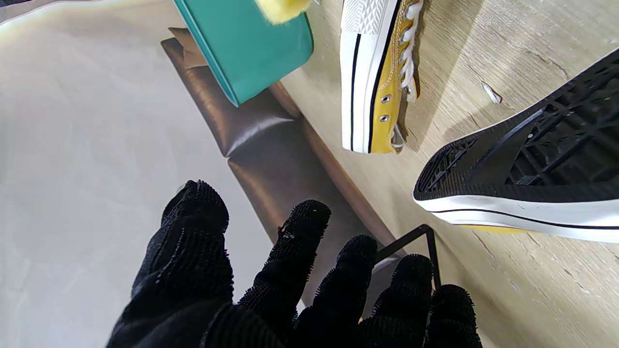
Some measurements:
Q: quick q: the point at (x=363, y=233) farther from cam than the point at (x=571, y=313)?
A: yes
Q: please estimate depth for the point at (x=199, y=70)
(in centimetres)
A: Close to 74.1 cm.
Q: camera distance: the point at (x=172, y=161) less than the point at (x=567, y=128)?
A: no
